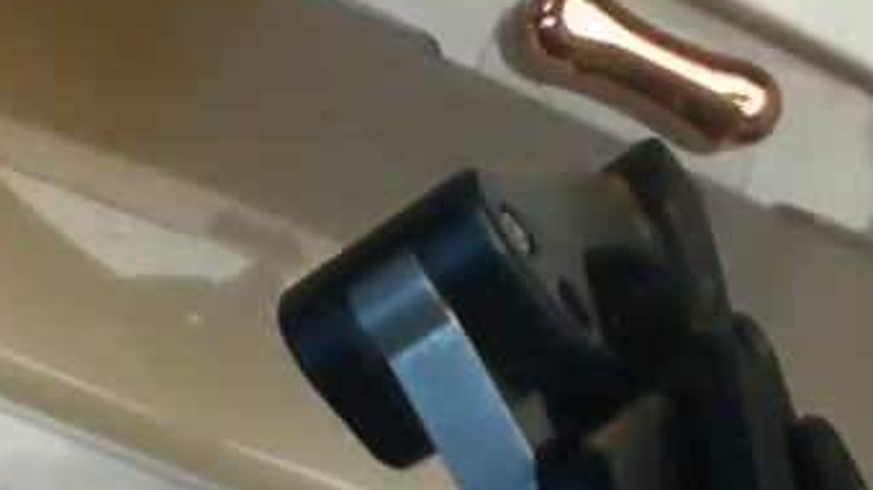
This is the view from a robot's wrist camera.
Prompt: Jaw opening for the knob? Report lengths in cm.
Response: about 1.5 centimeters

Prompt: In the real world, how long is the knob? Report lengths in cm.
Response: about 4.8 centimeters

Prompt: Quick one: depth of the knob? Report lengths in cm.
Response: about 25.4 centimeters

